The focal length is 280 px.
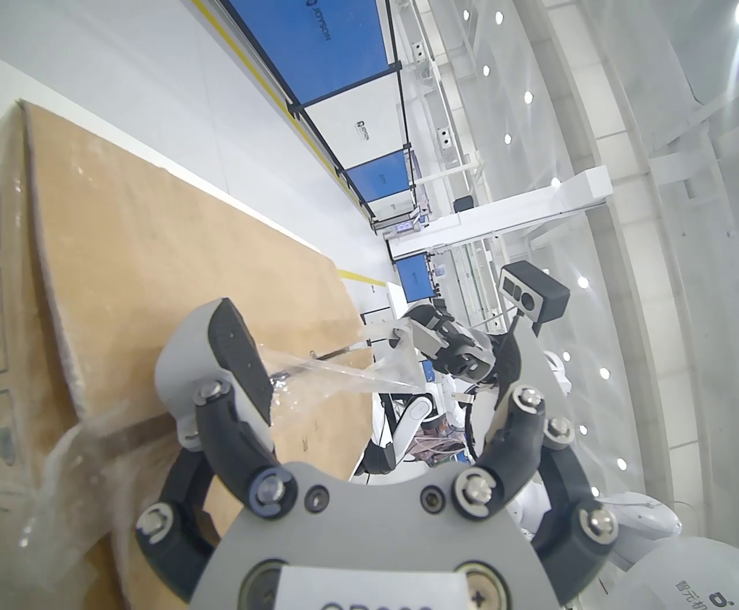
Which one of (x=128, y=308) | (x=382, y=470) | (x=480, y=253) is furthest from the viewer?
(x=480, y=253)

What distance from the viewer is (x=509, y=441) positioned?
71 mm

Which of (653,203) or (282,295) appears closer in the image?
(282,295)

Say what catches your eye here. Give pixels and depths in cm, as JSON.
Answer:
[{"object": "box", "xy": [145, 242], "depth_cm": 11.0}]

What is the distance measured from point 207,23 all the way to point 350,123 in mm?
1631

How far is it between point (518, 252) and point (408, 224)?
2.855 metres

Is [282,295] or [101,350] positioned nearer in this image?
[101,350]

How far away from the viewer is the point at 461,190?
20.809 feet

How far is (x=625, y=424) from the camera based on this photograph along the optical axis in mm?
4886

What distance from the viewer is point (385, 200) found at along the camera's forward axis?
4827mm

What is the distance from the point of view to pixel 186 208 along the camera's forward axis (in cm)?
14.0

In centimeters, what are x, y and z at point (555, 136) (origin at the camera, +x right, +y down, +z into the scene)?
(317.5, -299.7, 472.7)

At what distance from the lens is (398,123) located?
308.8 cm

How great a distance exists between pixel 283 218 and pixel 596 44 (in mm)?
5782

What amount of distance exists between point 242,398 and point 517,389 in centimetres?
8.2

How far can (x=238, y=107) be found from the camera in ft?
5.524

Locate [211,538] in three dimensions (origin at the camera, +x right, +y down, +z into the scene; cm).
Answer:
(-4.3, 6.0, 6.7)

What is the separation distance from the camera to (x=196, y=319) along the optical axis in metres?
0.088
